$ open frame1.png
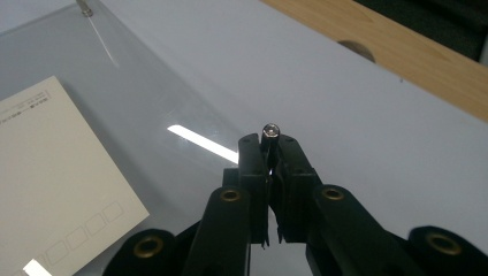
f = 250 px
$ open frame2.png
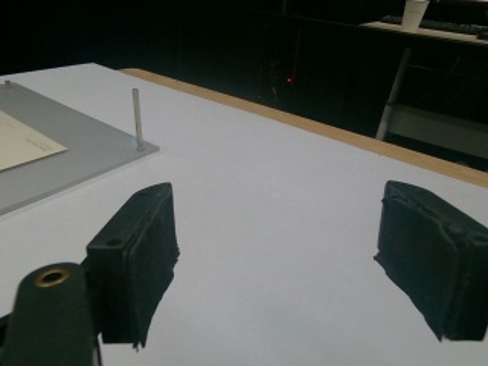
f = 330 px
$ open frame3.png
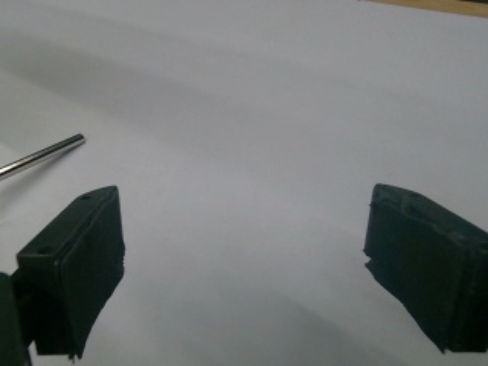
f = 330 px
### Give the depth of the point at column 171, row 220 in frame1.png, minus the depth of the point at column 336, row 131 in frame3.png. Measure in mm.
-38mm.

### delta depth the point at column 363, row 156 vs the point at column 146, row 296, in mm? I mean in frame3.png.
Roughly 57mm.

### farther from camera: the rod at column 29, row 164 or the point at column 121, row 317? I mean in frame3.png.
The rod at column 29, row 164.

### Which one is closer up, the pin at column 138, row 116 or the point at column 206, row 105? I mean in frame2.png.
The pin at column 138, row 116.

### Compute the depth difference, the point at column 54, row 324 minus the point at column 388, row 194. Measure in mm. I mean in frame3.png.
Roughly -29mm.

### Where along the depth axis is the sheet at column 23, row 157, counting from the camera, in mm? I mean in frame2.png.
Roughly 336mm.

